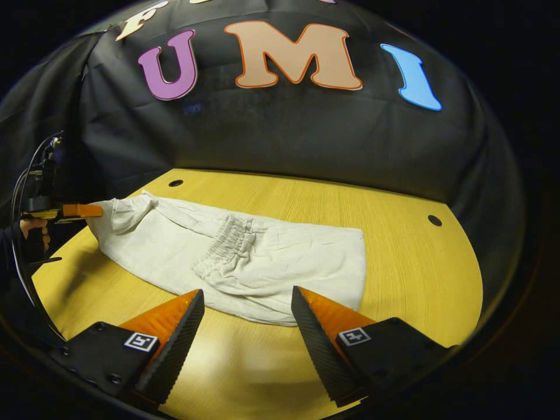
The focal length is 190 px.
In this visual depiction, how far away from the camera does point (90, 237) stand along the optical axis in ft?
1.08

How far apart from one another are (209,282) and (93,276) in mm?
293

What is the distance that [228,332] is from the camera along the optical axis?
20.0cm

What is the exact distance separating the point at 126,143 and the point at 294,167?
738mm

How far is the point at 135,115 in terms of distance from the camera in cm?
49.4

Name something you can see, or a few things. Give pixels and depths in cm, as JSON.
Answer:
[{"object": "trousers", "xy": [243, 256], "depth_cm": 29.6}, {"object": "elastic waistband", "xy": [226, 242], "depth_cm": 28.5}]

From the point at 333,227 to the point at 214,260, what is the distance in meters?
0.24

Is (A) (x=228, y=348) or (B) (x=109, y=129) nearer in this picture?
(A) (x=228, y=348)

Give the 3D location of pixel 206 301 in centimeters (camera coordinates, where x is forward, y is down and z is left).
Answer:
(23.0, 15.3, 10.1)

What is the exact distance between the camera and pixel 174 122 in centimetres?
53.4

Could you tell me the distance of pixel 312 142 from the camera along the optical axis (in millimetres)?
523

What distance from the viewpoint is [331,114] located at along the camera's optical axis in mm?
451

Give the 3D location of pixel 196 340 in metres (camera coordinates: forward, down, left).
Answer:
(0.181, 0.206, 0.103)

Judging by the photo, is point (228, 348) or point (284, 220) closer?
point (228, 348)

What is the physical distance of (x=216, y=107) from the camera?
1.599ft

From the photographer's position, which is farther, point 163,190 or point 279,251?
point 163,190

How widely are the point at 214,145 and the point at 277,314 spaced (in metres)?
0.61

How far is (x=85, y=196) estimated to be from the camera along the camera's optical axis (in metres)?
0.53
